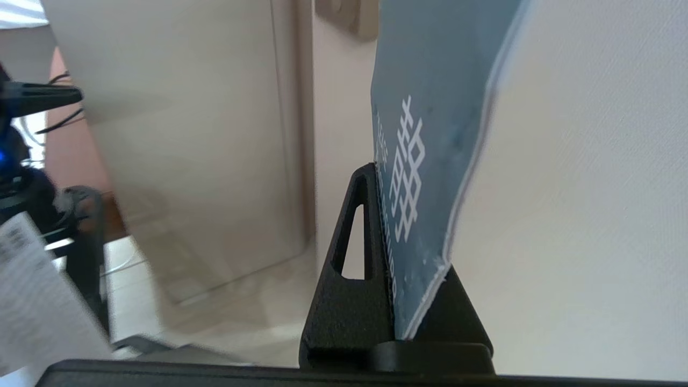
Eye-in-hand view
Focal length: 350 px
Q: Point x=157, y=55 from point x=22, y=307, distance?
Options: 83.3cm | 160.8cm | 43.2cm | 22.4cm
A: 43.2cm
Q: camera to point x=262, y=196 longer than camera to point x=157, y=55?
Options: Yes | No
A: Yes
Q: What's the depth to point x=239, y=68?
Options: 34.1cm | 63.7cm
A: 63.7cm
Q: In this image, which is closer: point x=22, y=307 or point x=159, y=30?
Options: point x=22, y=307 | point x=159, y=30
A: point x=22, y=307
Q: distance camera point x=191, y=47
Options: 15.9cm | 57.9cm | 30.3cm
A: 57.9cm
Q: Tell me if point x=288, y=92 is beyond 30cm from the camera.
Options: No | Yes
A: Yes
